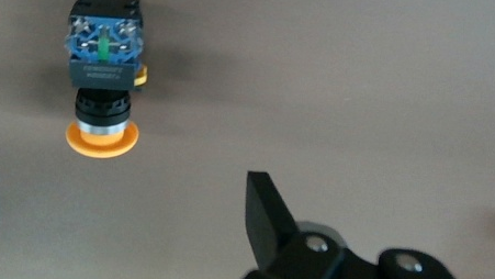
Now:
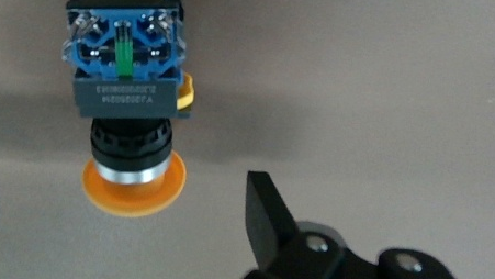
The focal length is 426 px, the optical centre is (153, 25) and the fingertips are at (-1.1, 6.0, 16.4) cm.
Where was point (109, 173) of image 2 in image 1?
[86, 126]
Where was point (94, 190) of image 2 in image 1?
[75, 139]
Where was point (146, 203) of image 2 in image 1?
[111, 149]
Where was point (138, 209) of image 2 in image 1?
[105, 153]
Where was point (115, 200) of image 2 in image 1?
[89, 146]
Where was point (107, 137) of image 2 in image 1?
[87, 102]
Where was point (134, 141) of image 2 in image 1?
[105, 105]
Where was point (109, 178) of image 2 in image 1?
[85, 130]
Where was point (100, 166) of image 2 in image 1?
[80, 122]
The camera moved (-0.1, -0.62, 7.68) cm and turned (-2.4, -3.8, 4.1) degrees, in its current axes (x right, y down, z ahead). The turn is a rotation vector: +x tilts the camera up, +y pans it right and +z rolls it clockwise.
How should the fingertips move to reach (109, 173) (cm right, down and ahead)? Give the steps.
In image 1: (86, 126)
Lens distortion: small
Corrected for the turn = (86, 126) rotated by (2.4, 3.8, -4.1) degrees = (122, 110)
Parallax in y = 110 − 173 = -63 px
Pixels from centre = 110 − 25 = 85 px
Depth = (focal length × move down − pixels from centre × move ahead) ÷ parallax = (426 × (-0.62) − 85 × 7.68) ÷ (-63) = (-264.12 − 652.8) ÷ (-63) = -916.92 ÷ (-63) = 14.6 cm
Right of the camera = (x − centre x) × depth ÷ focal length = (109 − 153) × 14.6 ÷ 426 = -1.5 cm
Down from the camera = (y − centre y) × depth ÷ focal length = (173 − 25) × 14.6 ÷ 426 = 5.1 cm
Offset = (right, down, depth) − fingertips = (-1.5, 5.1, 14.6) − (-1.1, 6.0, 16.4) = (-0.4, -0.9, -1.8) cm
Would closing now pinch that exact spot? maybe
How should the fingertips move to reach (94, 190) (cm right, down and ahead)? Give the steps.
In image 1: (75, 139)
Lens distortion: small
Corrected for the turn = (75, 139) rotated by (2.4, 3.8, -4.1) degrees = (112, 123)
Parallax in y = 123 − 190 = -67 px
Pixels from centre = 123 − 25 = 98 px
Depth = (focal length × move down − pixels from centre × move ahead) ÷ parallax = (426 × (-0.62) − 98 × 7.68) ÷ (-67) = (-264.12 − 752.64) ÷ (-67) = -1016.76 ÷ (-67) = 15.2 cm
Right of the camera = (x − centre x) × depth ÷ focal length = (94 − 153) × 15.2 ÷ 426 = -2.1 cm
Down from the camera = (y − centre y) × depth ÷ focal length = (190 − 25) × 15.2 ÷ 426 = 5.9 cm
Offset = (right, down, depth) − fingertips = (-2.1, 5.9, 15.2) − (-1.1, 6.0, 16.4) = (-1.0, -0.1, -1.2) cm
Would closing now pinch that exact spot? yes
